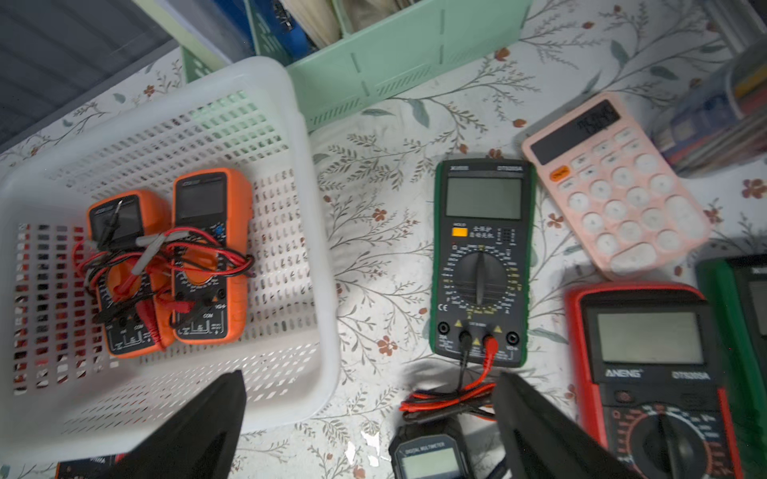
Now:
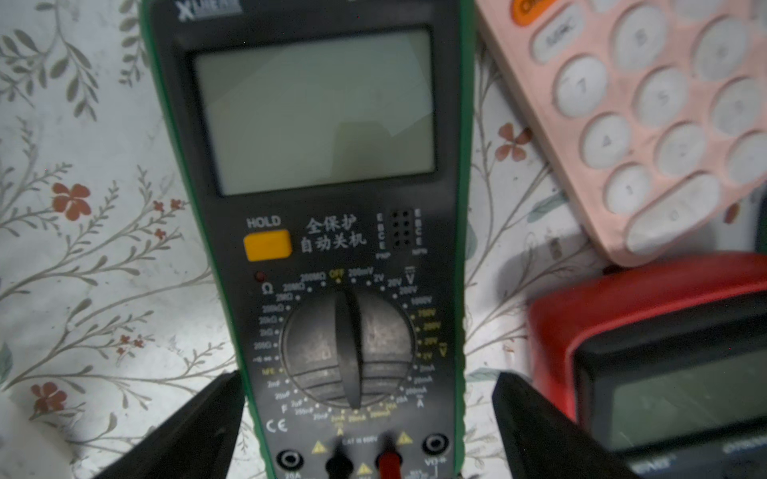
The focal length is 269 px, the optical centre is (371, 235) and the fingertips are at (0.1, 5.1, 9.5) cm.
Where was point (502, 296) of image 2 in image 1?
[551, 289]
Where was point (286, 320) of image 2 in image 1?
[458, 260]
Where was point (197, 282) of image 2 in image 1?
[412, 252]
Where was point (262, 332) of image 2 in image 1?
[448, 263]
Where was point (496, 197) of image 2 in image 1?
[547, 241]
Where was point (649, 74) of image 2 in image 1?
[608, 201]
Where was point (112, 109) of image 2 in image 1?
[404, 189]
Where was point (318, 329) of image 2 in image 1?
[469, 266]
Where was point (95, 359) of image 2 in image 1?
[360, 277]
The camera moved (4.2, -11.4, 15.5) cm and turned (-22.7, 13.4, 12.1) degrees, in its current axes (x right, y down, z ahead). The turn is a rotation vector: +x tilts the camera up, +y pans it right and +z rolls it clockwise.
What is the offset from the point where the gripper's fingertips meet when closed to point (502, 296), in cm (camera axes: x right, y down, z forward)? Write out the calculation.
Same point in image 1: (551, 289)
Lens distortion: small
Corrected for the turn = (551, 289) rotated by (22.7, -13.4, -12.1) degrees = (470, 152)
Parallax in y = 152 − 296 = -144 px
Pixels from centre = 152 − 235 = -83 px
Depth = (focal length × move down − pixels from centre × move ahead) ÷ parallax = (269 × (-11.4) − (-83) × 15.5) ÷ (-144) = (-3066.6 − (-1286.5)) ÷ (-144) = -1780.1 ÷ (-144) = 12.4 cm
Right of the camera = (x − centre x) × depth ÷ focal length = (502 − 371) × 12.4 ÷ 269 = 6.0 cm
Down from the camera = (y − centre y) × depth ÷ focal length = (296 − 235) × 12.4 ÷ 269 = 2.8 cm
Offset = (right, down, depth) − fingertips = (6.0, 2.8, 12.4) − (0.1, 5.1, 9.5) = (5.9, -2.3, 2.9) cm
Between the fingers? no
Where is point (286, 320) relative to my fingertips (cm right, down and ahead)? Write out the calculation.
Same point in image 1: (458, 260)
Lens distortion: small
Corrected for the turn = (458, 260) rotated by (22.7, -13.4, -12.1) degrees = (387, 140)
Parallax in y = 140 − 320 = -180 px
Pixels from centre = 140 − 235 = -95 px
Depth = (focal length × move down − pixels from centre × move ahead) ÷ parallax = (269 × (-11.4) − (-95) × 15.5) ÷ (-180) = (-3066.6 − (-1472.5)) ÷ (-180) = -1594.1 ÷ (-180) = 8.9 cm
Right of the camera ≈ -2.8 cm
Down from the camera ≈ 2.6 cm
Offset = (right, down, depth) − fingertips = (-2.8, 2.6, 8.9) − (0.1, 5.1, 9.5) = (-2.9, -2.5, -0.6) cm
Between the fingers? no
